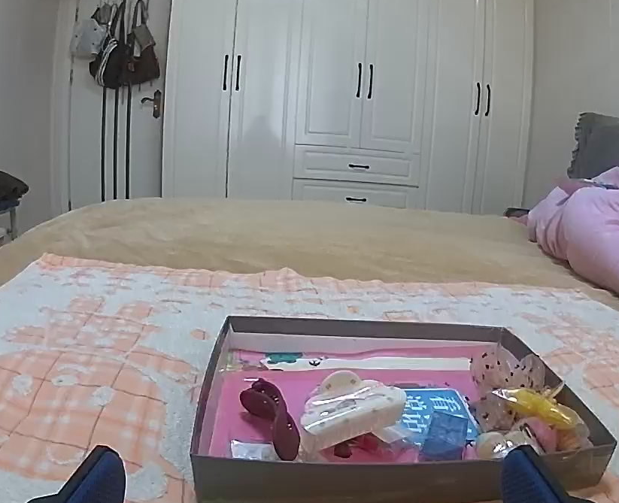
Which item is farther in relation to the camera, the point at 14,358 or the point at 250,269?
the point at 250,269

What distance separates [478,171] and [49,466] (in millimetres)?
3048

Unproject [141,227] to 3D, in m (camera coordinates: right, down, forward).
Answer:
(-0.426, -0.071, 1.129)

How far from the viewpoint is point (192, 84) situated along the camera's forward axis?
2631 millimetres

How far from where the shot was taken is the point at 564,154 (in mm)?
2538

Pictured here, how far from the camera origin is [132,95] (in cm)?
305.4

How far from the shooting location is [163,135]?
8.766 ft

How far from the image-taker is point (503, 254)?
3.750 feet

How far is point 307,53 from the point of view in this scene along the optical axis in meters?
2.673

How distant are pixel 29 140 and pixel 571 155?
348.6 cm

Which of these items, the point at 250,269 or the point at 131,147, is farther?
the point at 131,147

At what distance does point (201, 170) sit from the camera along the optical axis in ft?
9.018

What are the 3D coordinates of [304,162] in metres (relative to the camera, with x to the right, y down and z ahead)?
(-0.032, -0.551, 2.815)

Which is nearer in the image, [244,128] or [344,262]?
[344,262]

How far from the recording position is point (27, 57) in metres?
2.512

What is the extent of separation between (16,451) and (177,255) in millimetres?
588

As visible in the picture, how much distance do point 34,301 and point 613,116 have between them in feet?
8.712
